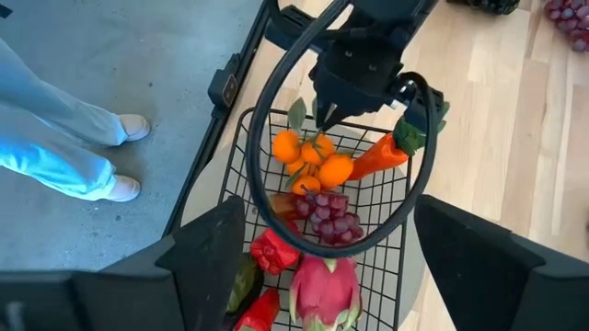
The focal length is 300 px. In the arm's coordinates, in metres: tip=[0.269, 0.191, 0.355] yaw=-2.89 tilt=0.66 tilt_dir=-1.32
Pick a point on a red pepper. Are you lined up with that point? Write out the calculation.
Red pepper: at (274, 254)
Where the gripper would land if it went straight down: (298, 250)
Gap right in the image: about -0.033 m
Gap up in the image: about -0.007 m
Image right, in the arm's axes = (cos(yaw), sin(yaw)) = (cos(-2.89), sin(-2.89)) = (-0.969, -0.249)
Image up, in the arm's axes = (-sin(yaw), cos(yaw)) = (0.249, -0.969)
Move = gap right * image right + gap up * image up = -0.033 * (-0.969, -0.249) + (-0.007) * (0.249, -0.969) = (0.030, 0.015) m
Goal = tip + move = (0.269, 0.191) + (0.030, 0.015) = (0.299, 0.206) m
Distance to move = sqrt(0.030^2 + 0.015^2) = 0.034 m
Lined up (within 0.02 m)? 0.034 >= 0.02, so no
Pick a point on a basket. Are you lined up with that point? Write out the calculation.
Basket: at (377, 192)
Where the gripper would land if it went straight down: (298, 250)
Gap right in the image: about 0.127 m
Gap up in the image: about 0.091 m
Image right, in the arm's axes = (cos(yaw), sin(yaw)) = (cos(-2.89), sin(-2.89)) = (-0.969, -0.249)
Image up, in the arm's axes = (-sin(yaw), cos(yaw)) = (0.249, -0.969)
Move = gap right * image right + gap up * image up = 0.127 * (-0.969, -0.249) + 0.091 * (0.249, -0.969) = (-0.100, -0.120) m
Goal = tip + move = (0.269, 0.191) + (-0.100, -0.120) = (0.169, 0.071) m
Distance to move = sqrt((-0.100)^2 + (-0.120)^2) = 0.156 m
Lined up (within 0.02 m)? 0.156 >= 0.02, so no
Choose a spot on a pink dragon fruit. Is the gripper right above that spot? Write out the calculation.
Pink dragon fruit: at (326, 302)
Where the gripper would land if it went straight down: (298, 250)
Gap right in the image: about 0.029 m
Gap up in the image: about -0.061 m
Image right, in the arm's axes = (cos(yaw), sin(yaw)) = (cos(-2.89), sin(-2.89)) = (-0.969, -0.249)
Image up, in the arm's axes = (-sin(yaw), cos(yaw)) = (0.249, -0.969)
Move = gap right * image right + gap up * image up = 0.029 * (-0.969, -0.249) + (-0.061) * (0.249, -0.969) = (-0.043, 0.052) m
Goal = tip + move = (0.269, 0.191) + (-0.043, 0.052) = (0.226, 0.243) m
Distance to move = sqrt((-0.043)^2 + 0.052^2) = 0.067 m
Lined up (within 0.02 m)? 0.067 >= 0.02, so no
